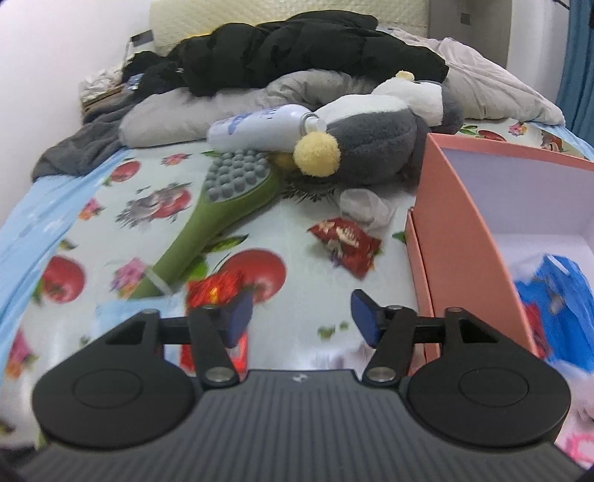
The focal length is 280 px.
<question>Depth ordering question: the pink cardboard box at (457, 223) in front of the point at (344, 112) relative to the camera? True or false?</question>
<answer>True</answer>
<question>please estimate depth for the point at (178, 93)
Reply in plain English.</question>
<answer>Maybe 576 millimetres.</answer>
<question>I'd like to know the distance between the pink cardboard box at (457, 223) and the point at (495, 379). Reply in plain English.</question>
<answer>About 133 millimetres, straight-line.</answer>
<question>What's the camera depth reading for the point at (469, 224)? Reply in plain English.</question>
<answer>142 millimetres or so.</answer>
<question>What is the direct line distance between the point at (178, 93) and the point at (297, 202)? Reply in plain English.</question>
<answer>That's roughly 483 millimetres.</answer>
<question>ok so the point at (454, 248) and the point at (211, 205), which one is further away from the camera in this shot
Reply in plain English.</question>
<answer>Looks like the point at (211, 205).</answer>
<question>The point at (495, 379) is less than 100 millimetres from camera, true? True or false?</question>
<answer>True</answer>
